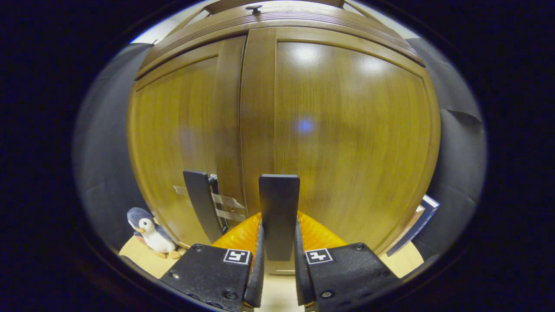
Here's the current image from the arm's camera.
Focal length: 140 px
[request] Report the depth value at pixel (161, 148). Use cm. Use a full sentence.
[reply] From where the picture was taken, pixel (161, 148) is about 14.9 centimeters away.
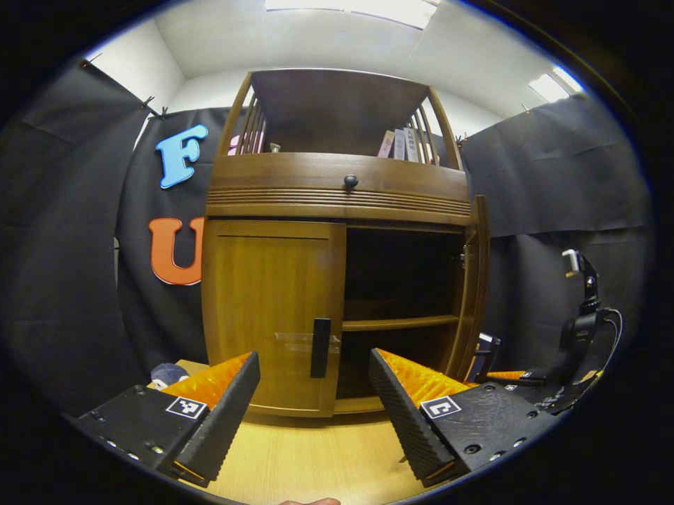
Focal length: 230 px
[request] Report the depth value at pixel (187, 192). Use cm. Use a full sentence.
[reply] From where the picture was taken, pixel (187, 192) is about 71.4 centimeters away.
